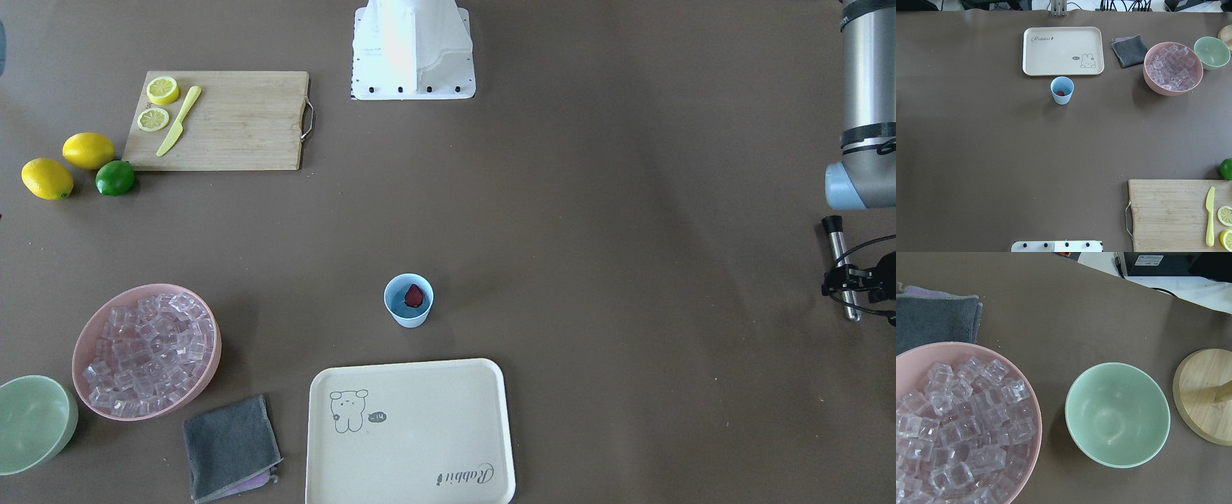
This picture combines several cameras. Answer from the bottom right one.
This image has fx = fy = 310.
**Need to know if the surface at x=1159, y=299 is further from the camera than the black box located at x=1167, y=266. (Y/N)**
N

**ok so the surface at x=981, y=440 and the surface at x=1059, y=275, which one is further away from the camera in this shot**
the surface at x=1059, y=275

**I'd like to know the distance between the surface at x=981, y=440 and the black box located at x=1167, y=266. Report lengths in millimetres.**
509 mm

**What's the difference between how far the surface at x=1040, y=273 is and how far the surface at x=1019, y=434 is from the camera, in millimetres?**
168 mm

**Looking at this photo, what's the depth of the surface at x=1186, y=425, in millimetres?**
456 mm

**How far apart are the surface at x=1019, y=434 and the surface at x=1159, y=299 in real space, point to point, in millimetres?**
335 mm

